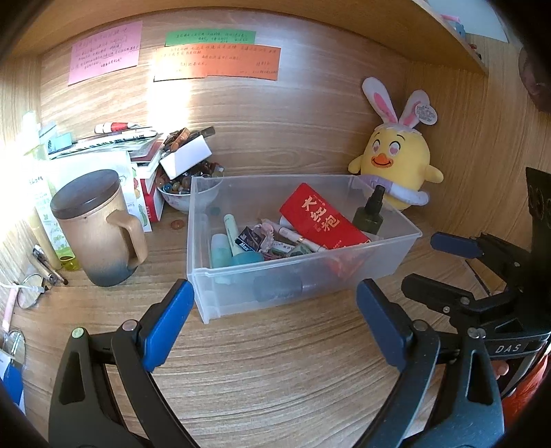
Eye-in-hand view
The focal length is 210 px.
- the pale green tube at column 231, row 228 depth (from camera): 27.2 cm
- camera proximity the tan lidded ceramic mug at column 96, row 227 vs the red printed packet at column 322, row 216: the tan lidded ceramic mug
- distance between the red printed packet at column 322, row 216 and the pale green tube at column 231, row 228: 11.7 cm
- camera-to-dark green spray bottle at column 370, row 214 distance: 26.5 cm
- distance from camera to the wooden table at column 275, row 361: 16.0 cm
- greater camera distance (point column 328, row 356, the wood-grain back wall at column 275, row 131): the wood-grain back wall at column 275, row 131
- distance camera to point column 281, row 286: 18.3 cm
